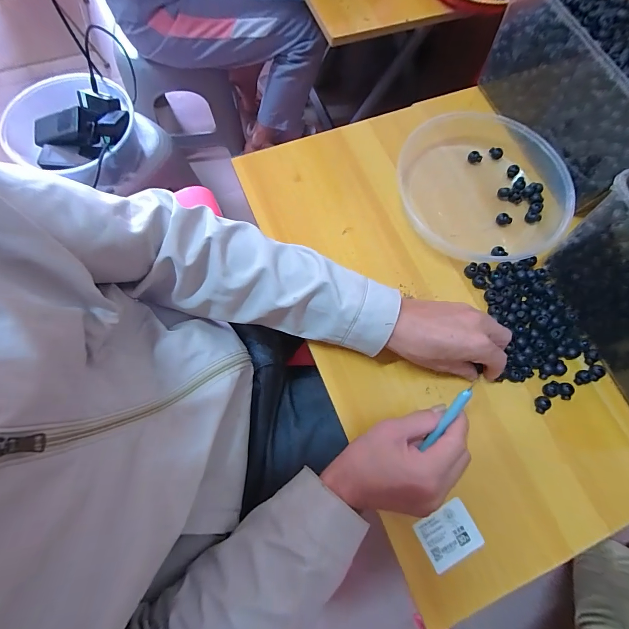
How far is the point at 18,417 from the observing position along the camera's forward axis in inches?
7.11

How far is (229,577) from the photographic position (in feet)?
0.903

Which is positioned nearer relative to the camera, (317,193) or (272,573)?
(272,573)

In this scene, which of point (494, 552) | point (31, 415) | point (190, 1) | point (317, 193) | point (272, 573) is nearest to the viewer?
point (31, 415)

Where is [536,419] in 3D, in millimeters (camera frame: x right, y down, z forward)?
(255, 120, 380)

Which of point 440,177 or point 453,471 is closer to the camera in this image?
point 453,471

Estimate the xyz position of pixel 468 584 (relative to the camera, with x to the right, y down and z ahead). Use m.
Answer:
(0.153, 0.268, 0.328)

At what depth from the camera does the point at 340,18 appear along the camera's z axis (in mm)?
644

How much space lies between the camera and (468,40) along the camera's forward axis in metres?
1.028

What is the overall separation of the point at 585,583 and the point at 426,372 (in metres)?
0.624

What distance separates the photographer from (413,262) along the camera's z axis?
436 mm

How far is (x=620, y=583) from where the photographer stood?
23.49 inches

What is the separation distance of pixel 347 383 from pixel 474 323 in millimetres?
153

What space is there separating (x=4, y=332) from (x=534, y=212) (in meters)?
0.568

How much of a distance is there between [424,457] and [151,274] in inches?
11.40

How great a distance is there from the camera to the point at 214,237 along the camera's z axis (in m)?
0.304

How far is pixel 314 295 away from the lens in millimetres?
326

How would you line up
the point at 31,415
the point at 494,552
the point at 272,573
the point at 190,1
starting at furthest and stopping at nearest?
the point at 190,1, the point at 494,552, the point at 272,573, the point at 31,415

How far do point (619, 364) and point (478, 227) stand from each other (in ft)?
0.777

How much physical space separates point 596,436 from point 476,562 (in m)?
0.202

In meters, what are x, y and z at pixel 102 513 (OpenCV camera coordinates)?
(-0.147, 0.138, 0.230)

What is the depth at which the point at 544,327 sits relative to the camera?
1.307ft

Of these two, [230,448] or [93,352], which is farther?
[230,448]
